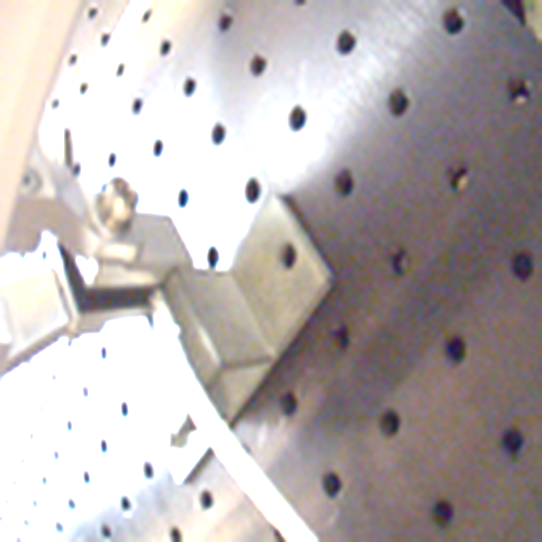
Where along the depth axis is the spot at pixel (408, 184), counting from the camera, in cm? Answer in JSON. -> {"value_cm": 12}
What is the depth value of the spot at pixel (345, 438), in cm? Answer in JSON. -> {"value_cm": 13}
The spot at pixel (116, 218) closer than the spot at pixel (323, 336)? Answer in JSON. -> {"value": true}
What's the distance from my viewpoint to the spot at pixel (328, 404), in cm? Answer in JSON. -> {"value_cm": 13}
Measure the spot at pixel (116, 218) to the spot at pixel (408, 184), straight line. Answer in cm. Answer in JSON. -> {"value_cm": 8}
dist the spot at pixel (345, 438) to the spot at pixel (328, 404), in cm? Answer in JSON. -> {"value_cm": 1}
